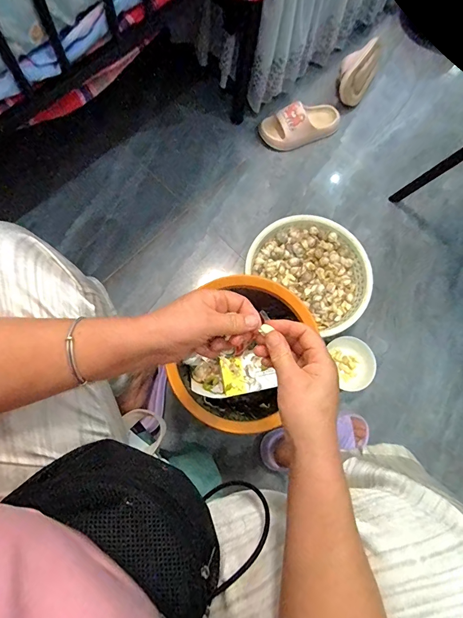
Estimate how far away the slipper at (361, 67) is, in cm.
102.9
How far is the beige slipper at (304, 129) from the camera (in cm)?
98.5
